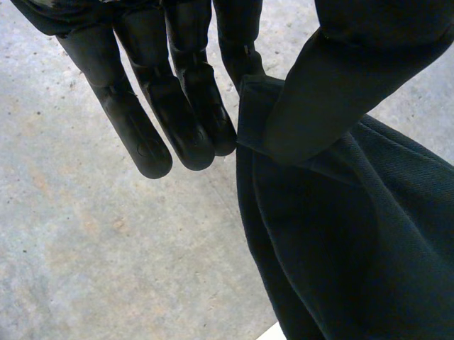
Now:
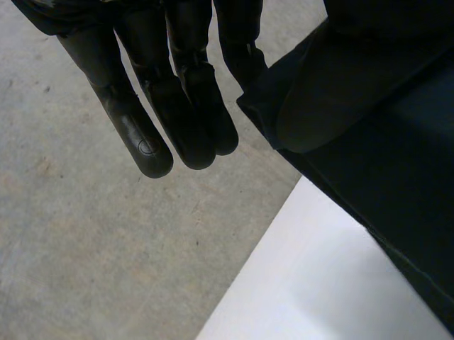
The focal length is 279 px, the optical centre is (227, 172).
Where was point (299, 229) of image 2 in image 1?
out of view
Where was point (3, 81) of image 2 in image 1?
[118, 155]
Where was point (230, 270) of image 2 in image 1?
out of view
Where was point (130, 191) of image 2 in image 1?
[171, 265]
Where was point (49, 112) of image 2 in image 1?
[138, 187]
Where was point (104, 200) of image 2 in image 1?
[150, 264]
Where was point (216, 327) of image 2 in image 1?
out of view
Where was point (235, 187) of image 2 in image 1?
[249, 290]
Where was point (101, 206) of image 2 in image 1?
[146, 268]
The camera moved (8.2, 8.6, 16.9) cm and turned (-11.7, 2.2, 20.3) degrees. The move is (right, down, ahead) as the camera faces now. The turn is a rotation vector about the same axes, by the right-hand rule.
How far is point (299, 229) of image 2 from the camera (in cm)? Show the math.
Same point in image 1: out of view, so can't triangulate
Depth by eye ≈ 42.8 cm
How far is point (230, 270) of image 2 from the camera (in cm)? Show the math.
Same point in image 1: out of view, so can't triangulate
Depth by eye ≈ 54.1 cm
